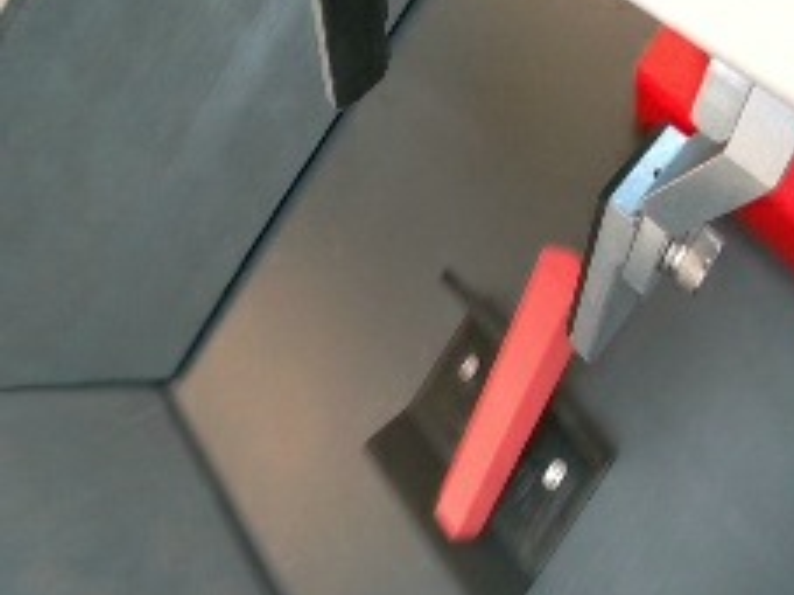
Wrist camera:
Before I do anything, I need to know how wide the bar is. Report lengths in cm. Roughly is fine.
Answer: 3 centimetres
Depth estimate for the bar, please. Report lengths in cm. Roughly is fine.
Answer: 28 centimetres
